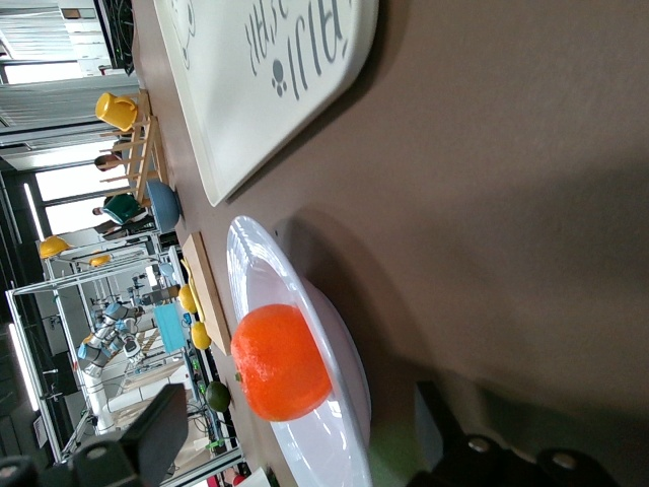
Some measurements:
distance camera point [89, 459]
around 0.100 meters
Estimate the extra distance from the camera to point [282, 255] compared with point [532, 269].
around 0.092 meters
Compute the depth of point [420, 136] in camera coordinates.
around 0.132 meters
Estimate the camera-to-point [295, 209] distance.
around 0.255 meters
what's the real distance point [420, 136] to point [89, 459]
around 0.134 meters
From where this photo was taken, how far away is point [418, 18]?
around 0.120 meters
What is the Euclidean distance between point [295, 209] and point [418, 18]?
around 0.151 meters
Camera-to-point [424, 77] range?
around 0.124 meters
